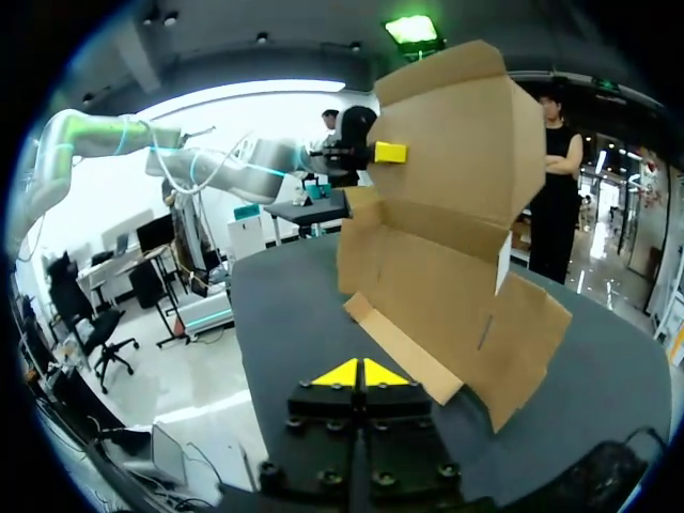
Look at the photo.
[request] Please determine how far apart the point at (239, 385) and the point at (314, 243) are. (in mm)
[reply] Close to 980 millimeters.
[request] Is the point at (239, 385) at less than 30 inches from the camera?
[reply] No.
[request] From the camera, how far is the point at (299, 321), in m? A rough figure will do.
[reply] 0.38 meters.
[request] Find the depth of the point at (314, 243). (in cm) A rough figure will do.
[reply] Estimated at 79 centimeters.
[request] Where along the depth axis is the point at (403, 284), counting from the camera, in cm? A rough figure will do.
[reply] 31 centimeters, roughly.
